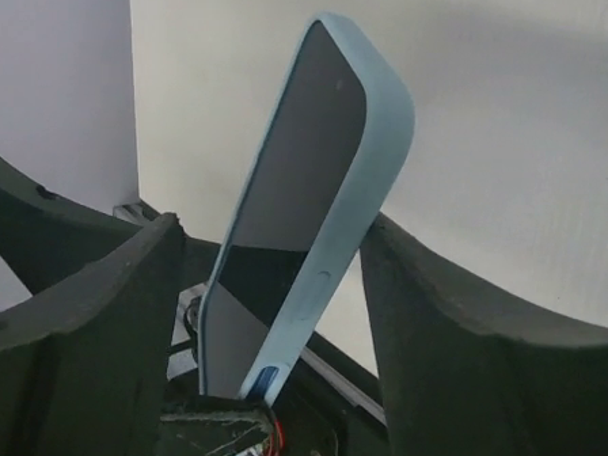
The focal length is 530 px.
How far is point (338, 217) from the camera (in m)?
0.126
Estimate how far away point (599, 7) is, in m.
0.189
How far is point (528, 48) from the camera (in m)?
0.212
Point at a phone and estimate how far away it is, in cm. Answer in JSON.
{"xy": [338, 137], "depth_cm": 13.7}
